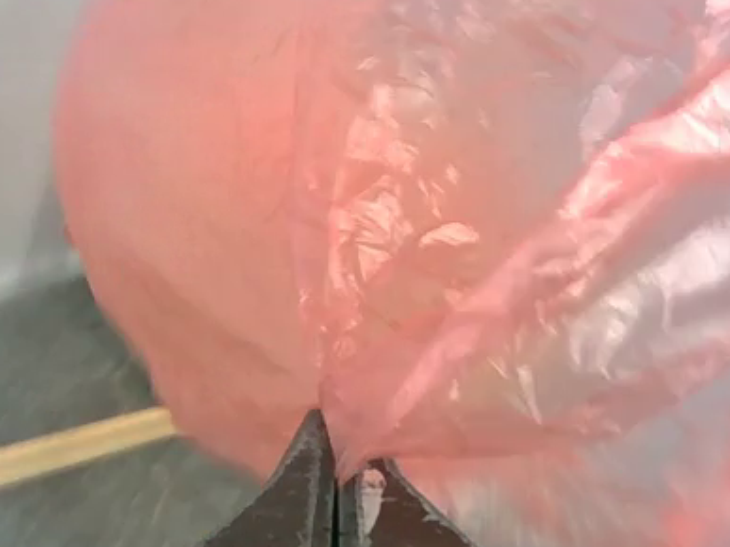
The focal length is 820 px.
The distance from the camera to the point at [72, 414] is 73.9 centimetres.
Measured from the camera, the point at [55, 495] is 67.6 centimetres away.
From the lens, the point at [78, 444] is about 70.8 centimetres away.
